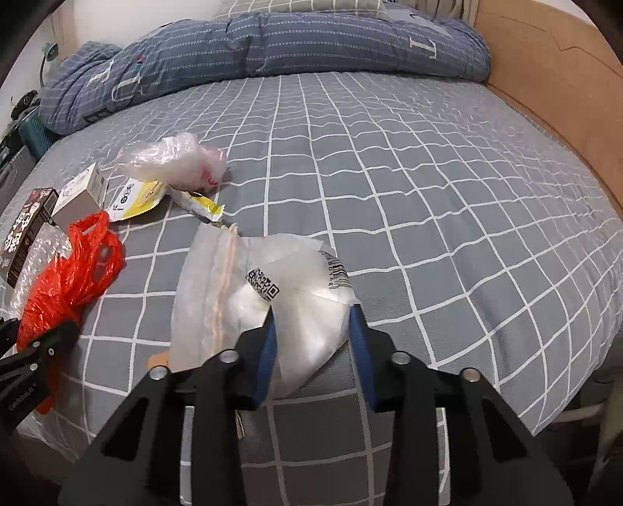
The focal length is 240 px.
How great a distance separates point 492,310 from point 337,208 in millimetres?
149

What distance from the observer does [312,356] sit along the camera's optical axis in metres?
0.104

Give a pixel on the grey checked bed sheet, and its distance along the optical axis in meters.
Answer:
(428, 194), 0.214 meters

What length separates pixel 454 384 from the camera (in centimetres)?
6.3

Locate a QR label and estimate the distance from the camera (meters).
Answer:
(265, 295), 0.107 meters

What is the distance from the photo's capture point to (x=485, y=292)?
0.148m

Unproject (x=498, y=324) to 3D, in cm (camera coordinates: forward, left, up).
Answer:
(13.0, -13.0, -5.1)

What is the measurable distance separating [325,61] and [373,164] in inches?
21.58

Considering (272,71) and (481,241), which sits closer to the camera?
(481,241)

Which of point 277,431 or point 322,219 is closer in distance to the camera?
point 277,431

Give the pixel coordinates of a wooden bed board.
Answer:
(552, 101)

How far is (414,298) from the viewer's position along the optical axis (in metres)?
0.153

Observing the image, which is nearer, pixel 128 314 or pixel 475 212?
pixel 128 314

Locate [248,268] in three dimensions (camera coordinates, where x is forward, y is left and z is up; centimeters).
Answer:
(11.9, 3.5, -0.8)

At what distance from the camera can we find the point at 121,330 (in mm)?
119

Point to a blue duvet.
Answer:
(272, 43)

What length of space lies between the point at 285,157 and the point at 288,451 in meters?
0.256

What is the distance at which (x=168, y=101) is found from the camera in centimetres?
46.9

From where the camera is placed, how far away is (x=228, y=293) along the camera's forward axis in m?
0.112

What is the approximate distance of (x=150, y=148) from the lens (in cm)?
15.2
